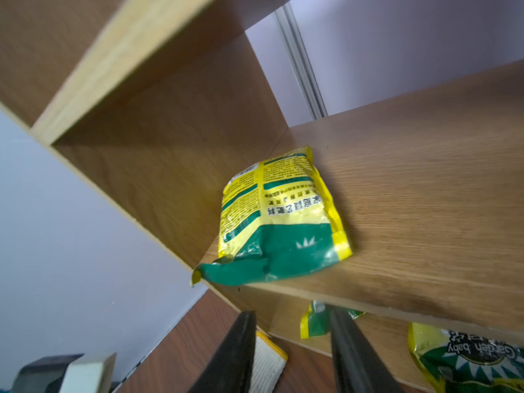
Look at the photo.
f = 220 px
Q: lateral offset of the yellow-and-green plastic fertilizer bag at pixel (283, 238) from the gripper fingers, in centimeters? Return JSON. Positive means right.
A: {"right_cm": -0.3}
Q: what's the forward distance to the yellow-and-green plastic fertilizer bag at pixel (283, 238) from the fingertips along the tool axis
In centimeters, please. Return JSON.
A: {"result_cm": 8.7}
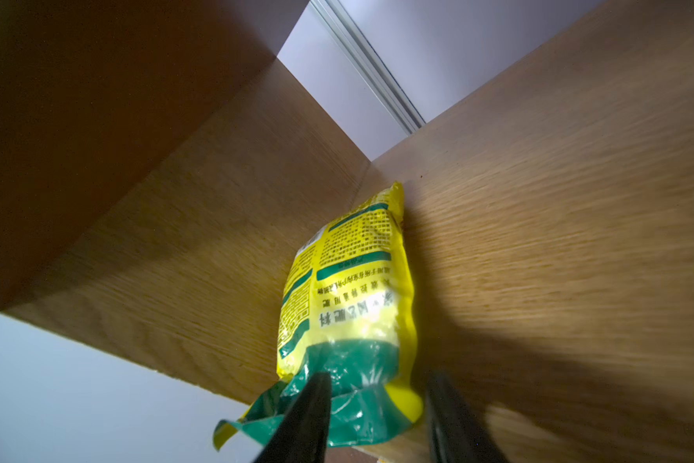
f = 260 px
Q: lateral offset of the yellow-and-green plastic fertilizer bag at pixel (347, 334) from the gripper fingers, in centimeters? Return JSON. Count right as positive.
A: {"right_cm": -1.2}
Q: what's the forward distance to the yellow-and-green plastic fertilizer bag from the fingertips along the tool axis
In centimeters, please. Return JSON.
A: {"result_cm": 3.2}
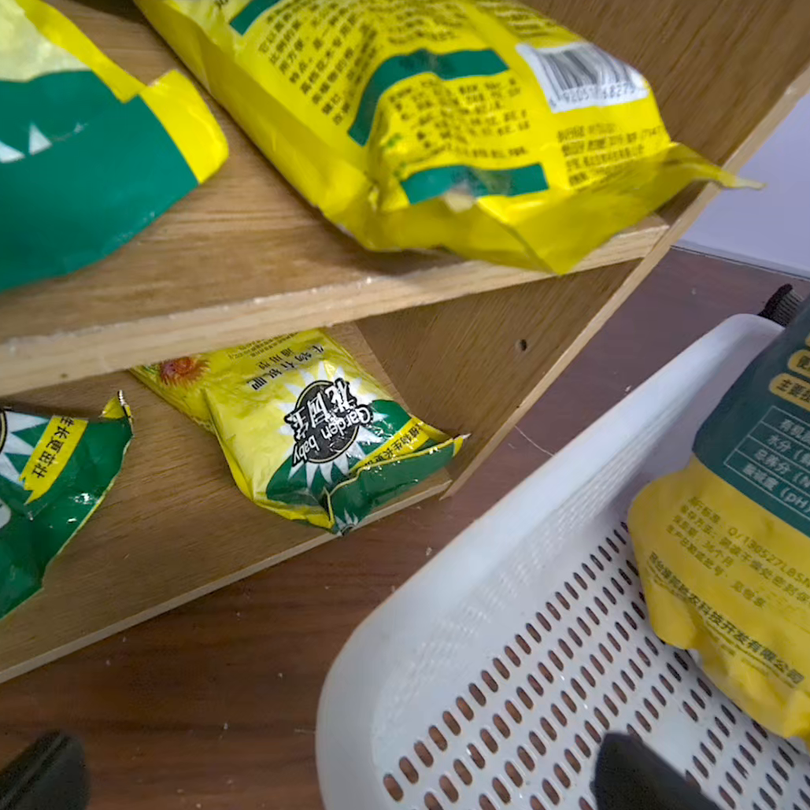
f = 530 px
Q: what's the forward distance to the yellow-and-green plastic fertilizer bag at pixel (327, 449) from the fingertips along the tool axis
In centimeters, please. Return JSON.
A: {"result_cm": 14.8}
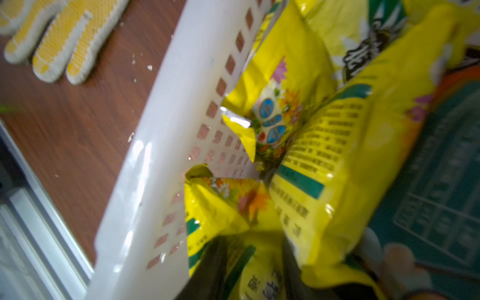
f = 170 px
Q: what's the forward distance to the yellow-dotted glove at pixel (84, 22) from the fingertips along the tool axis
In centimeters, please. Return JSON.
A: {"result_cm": 14.7}
